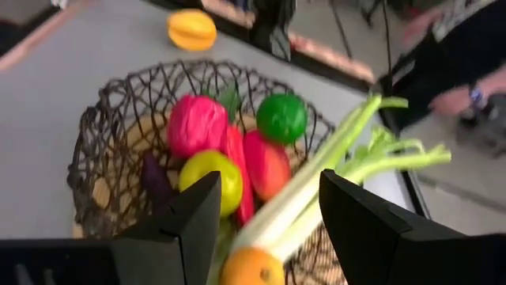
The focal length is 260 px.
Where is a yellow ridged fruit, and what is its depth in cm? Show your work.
Location: (192, 32)
Edge pixels: (168, 30), (216, 30)
Span in pixels = 216 − 168 = 48 px
Actual span ≈ 9.1 cm
Depth = focal length × actual span ÷ span in pixels = 260 × 9.1 ÷ 48 = 49.3 cm
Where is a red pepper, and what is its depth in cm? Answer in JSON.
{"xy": [234, 149], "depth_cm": 34.3}
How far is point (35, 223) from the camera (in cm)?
25.1
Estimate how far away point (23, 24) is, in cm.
39.0
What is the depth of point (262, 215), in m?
0.289
